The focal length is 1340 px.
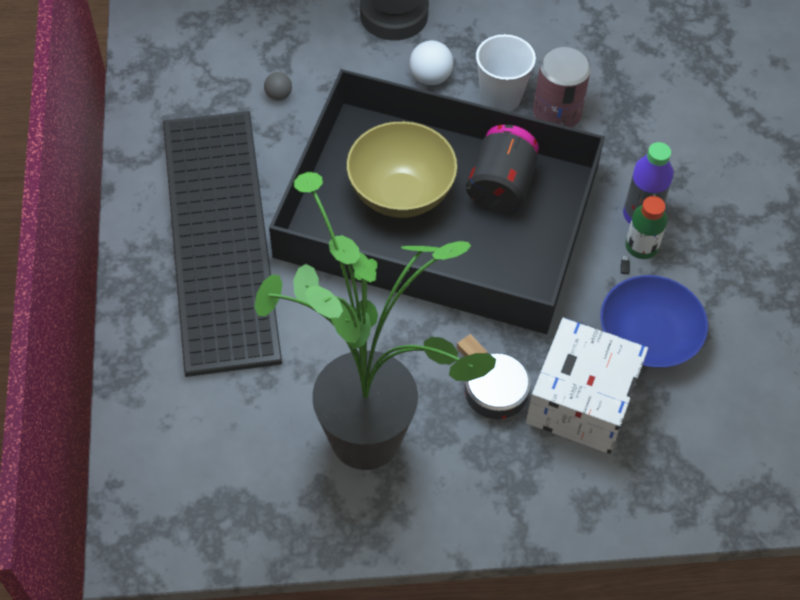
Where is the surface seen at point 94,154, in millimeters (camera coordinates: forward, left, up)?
(2228, 508, 242)

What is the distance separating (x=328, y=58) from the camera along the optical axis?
208.3 cm

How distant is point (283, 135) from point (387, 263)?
0.320 metres

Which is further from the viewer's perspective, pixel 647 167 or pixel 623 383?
pixel 647 167

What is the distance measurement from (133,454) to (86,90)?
2.403ft

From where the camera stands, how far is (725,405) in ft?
5.822

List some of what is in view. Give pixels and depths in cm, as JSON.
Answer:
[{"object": "bottle", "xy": [649, 178], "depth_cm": 183.3}, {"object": "can", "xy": [562, 86], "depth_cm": 192.6}]

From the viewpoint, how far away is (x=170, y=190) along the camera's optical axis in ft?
6.324

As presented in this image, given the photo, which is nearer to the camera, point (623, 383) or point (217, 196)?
point (623, 383)

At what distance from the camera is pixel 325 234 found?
75.00 inches

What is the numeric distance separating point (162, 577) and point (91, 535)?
0.353ft

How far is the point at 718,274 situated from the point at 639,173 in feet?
0.614

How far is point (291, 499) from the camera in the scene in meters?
1.694

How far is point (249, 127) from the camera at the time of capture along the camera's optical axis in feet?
6.531

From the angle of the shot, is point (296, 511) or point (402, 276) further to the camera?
point (296, 511)

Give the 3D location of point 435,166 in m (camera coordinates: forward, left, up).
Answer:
(1.945, -0.052, 0.194)

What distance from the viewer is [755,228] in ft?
6.320

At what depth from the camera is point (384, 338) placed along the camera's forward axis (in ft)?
5.971
